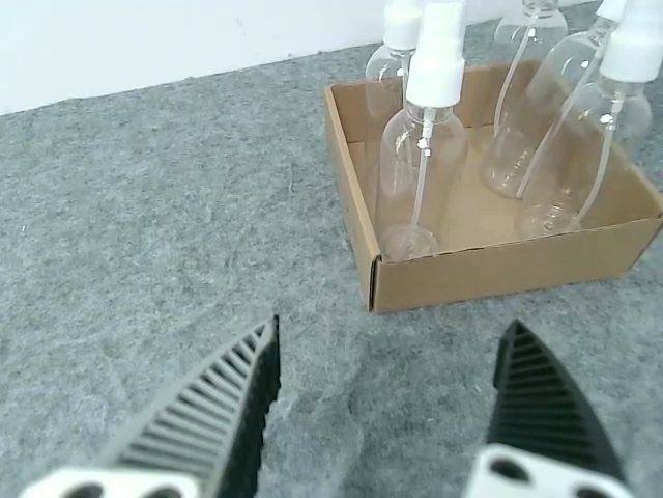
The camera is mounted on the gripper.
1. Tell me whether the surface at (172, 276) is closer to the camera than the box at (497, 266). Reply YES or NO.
NO
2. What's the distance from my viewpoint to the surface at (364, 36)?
Roughly 449 mm from the viewpoint.
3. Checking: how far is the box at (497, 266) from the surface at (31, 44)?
approx 405 mm
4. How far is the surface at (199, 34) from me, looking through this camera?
About 414 mm.
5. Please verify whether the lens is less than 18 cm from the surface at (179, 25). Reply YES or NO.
NO
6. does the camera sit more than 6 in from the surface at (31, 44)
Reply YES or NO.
YES
